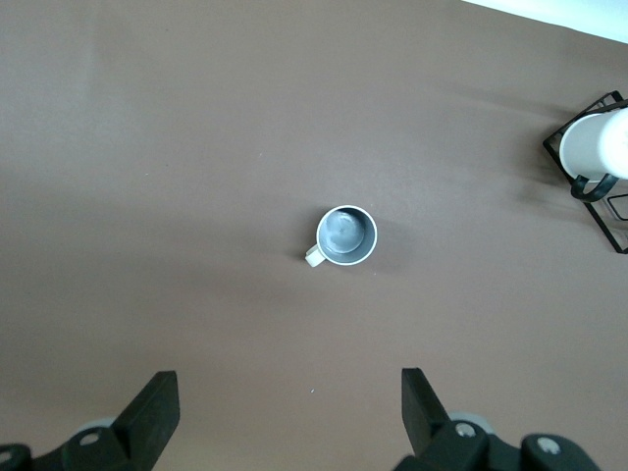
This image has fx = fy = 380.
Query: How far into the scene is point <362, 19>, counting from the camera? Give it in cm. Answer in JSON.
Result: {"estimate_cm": 58.3}
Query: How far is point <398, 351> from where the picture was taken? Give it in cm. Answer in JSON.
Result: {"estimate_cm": 62.7}
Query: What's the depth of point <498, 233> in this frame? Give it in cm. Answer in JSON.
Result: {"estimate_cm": 60.9}
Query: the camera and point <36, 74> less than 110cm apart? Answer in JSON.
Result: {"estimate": true}
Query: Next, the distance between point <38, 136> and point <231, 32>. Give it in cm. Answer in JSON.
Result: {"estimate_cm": 35.0}
